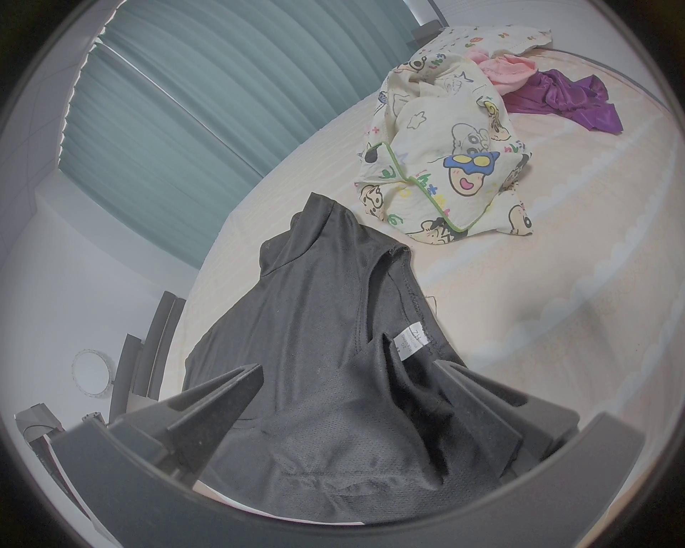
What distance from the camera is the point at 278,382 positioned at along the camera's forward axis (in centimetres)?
17.9

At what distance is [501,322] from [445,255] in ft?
0.234

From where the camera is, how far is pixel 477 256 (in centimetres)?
12.9

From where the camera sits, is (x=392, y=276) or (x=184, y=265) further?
(x=184, y=265)

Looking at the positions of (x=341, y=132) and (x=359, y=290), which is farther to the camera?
(x=341, y=132)

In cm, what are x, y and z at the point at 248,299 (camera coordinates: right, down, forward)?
(-17.1, 4.6, 31.5)

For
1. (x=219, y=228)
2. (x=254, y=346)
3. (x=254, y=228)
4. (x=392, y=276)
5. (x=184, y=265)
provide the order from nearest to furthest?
(x=392, y=276), (x=254, y=346), (x=254, y=228), (x=219, y=228), (x=184, y=265)

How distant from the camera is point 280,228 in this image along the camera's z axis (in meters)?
0.393

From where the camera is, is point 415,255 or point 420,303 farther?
point 415,255

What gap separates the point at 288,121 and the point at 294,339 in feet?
5.051

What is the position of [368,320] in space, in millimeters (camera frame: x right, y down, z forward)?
(23, 40, 156)

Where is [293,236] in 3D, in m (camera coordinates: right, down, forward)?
(-0.075, -0.059, 0.280)

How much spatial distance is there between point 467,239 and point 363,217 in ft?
0.442

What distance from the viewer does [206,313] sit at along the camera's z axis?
0.471 metres

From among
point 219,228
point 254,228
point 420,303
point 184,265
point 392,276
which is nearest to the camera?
point 420,303

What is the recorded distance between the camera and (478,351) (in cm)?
10.1

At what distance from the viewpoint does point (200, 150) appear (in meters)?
1.116

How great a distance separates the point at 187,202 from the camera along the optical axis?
4.768ft

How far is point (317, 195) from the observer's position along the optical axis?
25.1cm

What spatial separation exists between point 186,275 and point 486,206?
2920 mm

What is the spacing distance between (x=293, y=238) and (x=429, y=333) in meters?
0.232

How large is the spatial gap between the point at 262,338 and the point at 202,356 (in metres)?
0.251

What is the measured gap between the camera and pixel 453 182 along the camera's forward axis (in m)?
0.122
